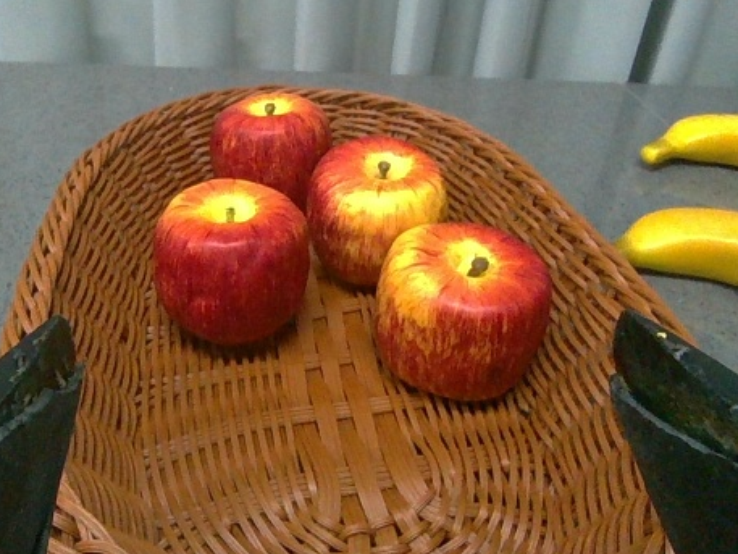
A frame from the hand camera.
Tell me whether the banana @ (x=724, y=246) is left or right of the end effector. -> Right
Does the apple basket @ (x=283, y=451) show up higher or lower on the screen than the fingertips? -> Lower
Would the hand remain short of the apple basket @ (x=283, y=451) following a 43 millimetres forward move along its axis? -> Yes
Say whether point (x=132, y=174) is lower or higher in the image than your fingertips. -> Higher
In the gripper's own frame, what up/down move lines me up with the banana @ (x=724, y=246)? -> Down 134 millimetres
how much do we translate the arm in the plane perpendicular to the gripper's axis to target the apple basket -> Left 5 millimetres / down 142 millimetres
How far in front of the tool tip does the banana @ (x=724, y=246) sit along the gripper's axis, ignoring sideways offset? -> 210 millimetres
